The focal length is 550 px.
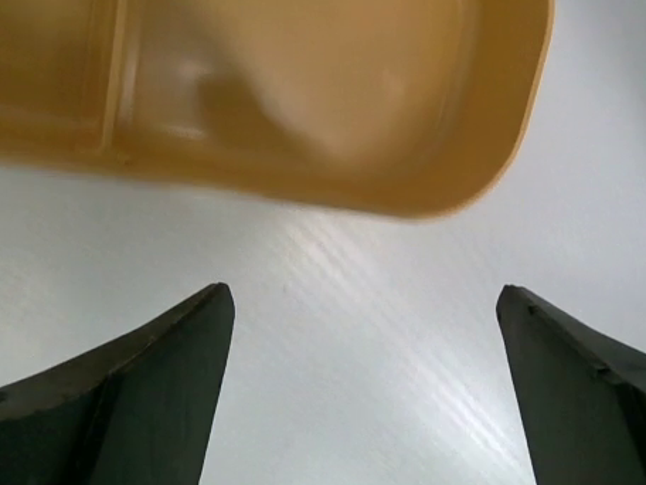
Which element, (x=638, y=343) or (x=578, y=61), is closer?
(x=578, y=61)

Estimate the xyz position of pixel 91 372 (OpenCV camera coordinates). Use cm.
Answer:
(-3.6, 2.0, 9.0)

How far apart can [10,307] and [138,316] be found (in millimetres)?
37

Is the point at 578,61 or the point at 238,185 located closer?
the point at 238,185

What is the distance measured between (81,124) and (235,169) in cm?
4.4

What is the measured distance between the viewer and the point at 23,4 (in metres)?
0.150

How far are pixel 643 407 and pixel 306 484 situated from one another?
0.192 meters

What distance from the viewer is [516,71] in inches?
7.03

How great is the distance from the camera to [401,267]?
8.74 inches

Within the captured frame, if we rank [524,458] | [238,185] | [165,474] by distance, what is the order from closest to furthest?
[165,474] < [238,185] < [524,458]

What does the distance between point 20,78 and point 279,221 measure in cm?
8.7

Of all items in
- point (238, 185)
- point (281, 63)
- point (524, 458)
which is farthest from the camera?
point (524, 458)

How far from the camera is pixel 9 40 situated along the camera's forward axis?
0.497ft

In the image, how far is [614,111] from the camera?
237 millimetres

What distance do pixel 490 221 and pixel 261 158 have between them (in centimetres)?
10.6

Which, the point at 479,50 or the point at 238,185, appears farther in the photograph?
the point at 479,50

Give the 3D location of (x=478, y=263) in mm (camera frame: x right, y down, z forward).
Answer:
(67, 9, 235)

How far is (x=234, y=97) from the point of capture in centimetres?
17.6

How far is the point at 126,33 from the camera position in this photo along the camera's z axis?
0.521ft

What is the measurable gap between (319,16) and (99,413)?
0.142 m

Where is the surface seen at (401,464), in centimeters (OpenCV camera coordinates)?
(3.7, 10.2, 25.5)

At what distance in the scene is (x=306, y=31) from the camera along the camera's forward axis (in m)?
0.178

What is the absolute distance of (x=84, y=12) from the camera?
0.156 meters
